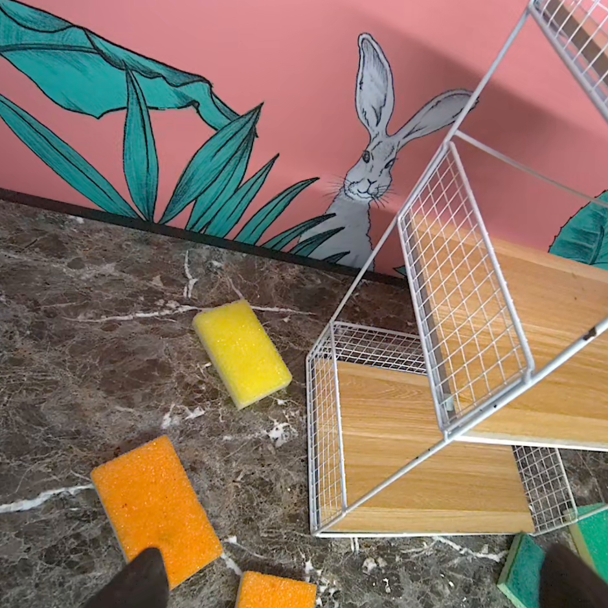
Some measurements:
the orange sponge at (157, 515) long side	4.5 inches
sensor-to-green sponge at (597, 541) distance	22.7 inches
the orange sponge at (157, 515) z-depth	15.0 inches
